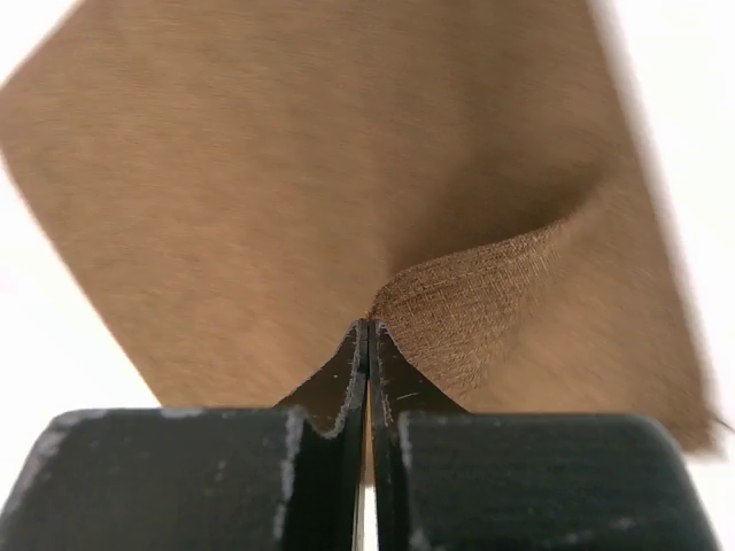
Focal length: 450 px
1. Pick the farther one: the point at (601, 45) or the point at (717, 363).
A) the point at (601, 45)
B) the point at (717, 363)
B
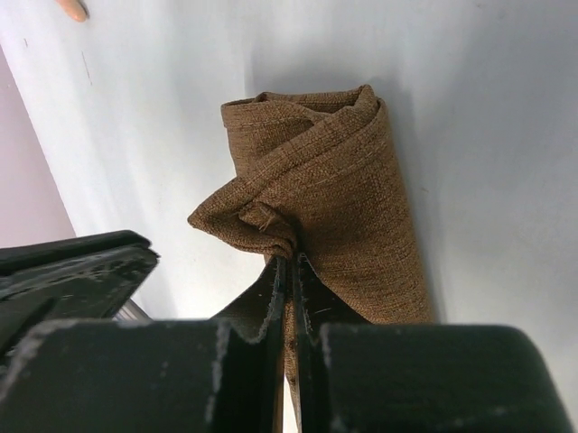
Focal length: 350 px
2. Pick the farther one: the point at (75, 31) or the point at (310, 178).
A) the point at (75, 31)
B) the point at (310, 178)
A
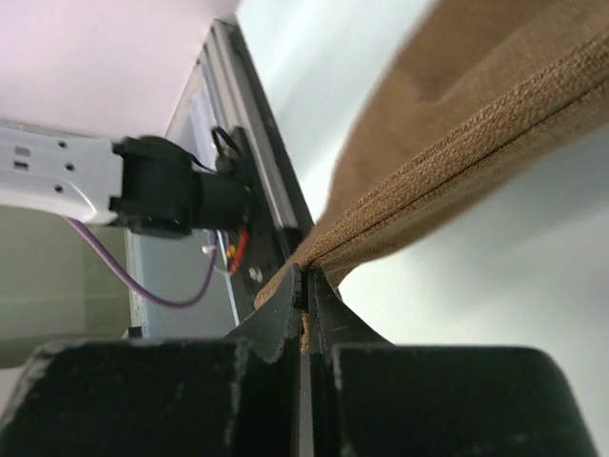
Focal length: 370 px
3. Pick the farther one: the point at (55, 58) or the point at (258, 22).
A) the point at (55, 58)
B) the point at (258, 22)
A
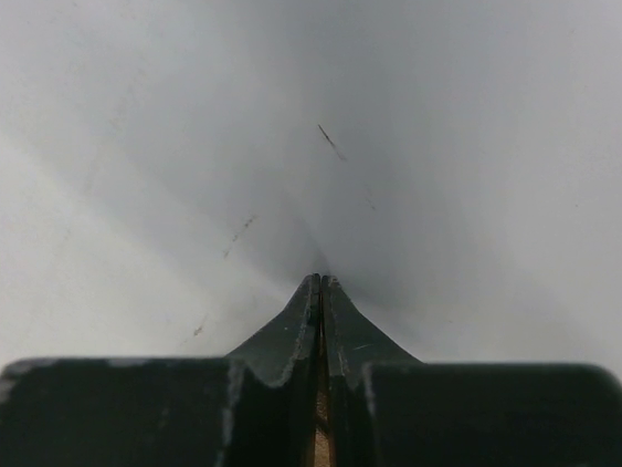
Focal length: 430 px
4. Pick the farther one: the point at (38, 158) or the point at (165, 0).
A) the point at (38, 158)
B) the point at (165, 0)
A
